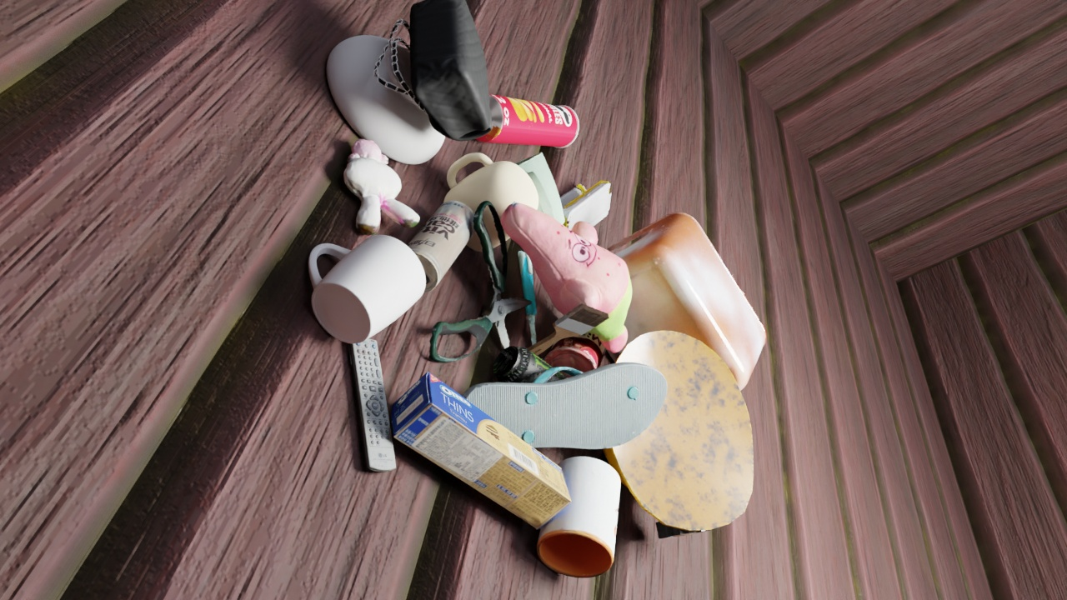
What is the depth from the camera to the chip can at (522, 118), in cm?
117.7
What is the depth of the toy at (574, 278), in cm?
95.2
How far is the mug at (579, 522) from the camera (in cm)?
84.9
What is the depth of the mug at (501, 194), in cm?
98.0
